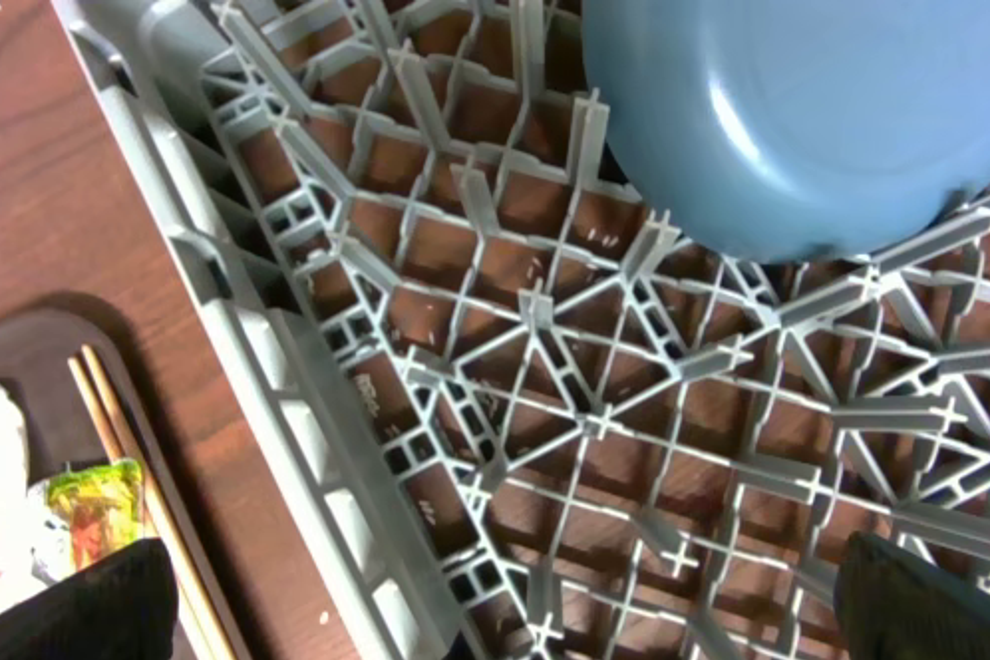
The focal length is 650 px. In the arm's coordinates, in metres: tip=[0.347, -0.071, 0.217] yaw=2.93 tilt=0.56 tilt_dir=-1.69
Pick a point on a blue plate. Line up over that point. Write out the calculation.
Blue plate: pixel (822, 116)
Going straight down, the gripper lands at: (537, 487)
Offset right in the picture ≈ 0.102 m
Offset up in the picture ≈ 0.135 m
Picture right, in the arm's axes = (cos(yaw), sin(yaw)) = (cos(2.93), sin(2.93)) = (-0.978, 0.210)
Picture up, in the arm's axes = (-sin(yaw), cos(yaw)) = (-0.210, -0.978)
Move = offset right * picture right + offset up * picture up = 0.102 * (-0.978, 0.210) + 0.135 * (-0.210, -0.978) = (-0.128, -0.111) m
Goal = tip + move = (0.347, -0.071) + (-0.128, -0.111) = (0.219, -0.182) m
Length of the move = sqrt((-0.128)^2 + (-0.111)^2) = 0.169 m
Already lined up (within 0.02 m)? 0.169 >= 0.02, so no
